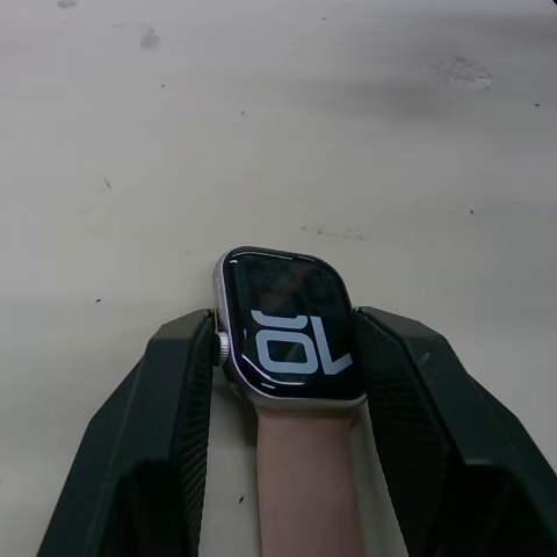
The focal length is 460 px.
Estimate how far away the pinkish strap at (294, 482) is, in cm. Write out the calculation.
Actual size ≈ 1.9 cm
Edges: (258, 482), (353, 482)
Size in the image = 353 - 258 = 95 px
Distance = focal length × actual size / size in the image = 460 × 1.9 / 95 = 9.2 cm
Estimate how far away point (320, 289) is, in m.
0.11
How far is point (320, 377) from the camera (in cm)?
9.3
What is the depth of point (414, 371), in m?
0.07
